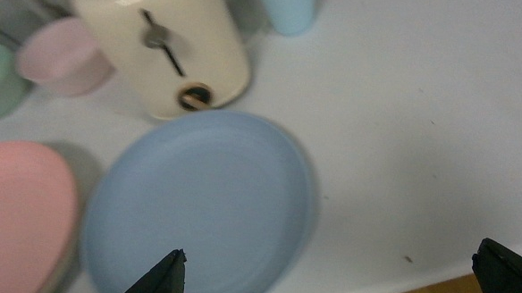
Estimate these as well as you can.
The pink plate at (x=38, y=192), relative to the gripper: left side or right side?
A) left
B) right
A) left

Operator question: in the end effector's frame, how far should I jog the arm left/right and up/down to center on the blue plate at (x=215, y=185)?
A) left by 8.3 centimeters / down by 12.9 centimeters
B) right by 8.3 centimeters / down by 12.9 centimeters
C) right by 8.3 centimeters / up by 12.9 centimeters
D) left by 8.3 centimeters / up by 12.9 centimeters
A) left by 8.3 centimeters / down by 12.9 centimeters

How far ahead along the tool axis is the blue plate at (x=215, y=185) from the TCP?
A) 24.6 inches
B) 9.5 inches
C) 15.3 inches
B) 9.5 inches

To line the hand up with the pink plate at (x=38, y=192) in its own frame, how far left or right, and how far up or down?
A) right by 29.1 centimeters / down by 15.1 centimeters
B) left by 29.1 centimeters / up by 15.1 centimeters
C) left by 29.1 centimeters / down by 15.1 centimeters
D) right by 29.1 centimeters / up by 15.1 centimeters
C) left by 29.1 centimeters / down by 15.1 centimeters

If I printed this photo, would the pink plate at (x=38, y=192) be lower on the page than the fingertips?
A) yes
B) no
B) no

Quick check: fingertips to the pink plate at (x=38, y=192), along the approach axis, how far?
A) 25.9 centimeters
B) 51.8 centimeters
A) 25.9 centimeters

